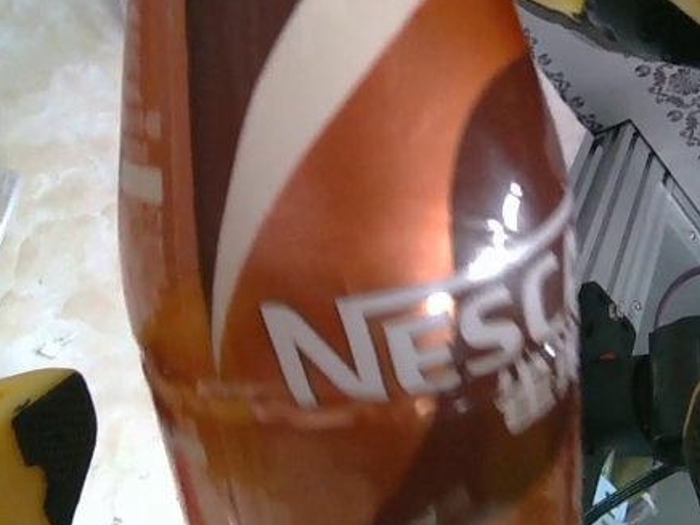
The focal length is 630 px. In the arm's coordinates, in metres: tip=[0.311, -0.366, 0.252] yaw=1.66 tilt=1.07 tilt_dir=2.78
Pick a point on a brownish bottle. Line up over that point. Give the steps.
Brownish bottle: pixel (347, 201)
Spot straight below the gripper: (35, 450)
Offset right in the image ~ -0.031 m, after correcting for the viewing angle (in raw pixels, the point is right of the landing spot)
Offset up in the image ~ 0.013 m
Image right, in the arm's axes = (cos(yaw), sin(yaw)) = (cos(1.66), sin(1.66)) = (-0.089, 0.996)
Image up, in the arm's axes = (-sin(yaw), cos(yaw)) = (-0.996, -0.089)
Move = offset right * image right + offset up * image up = -0.031 * (-0.089, 0.996) + 0.013 * (-0.996, -0.089) = (-0.010, -0.032) m
Goal = tip + move = (0.311, -0.366) + (-0.010, -0.032) = (0.301, -0.398) m
Length of the move = sqrt((-0.010)**2 + (-0.032)**2) = 0.034 m
Lined up before moving (within 0.02 m)? 0.034 >= 0.02, so no
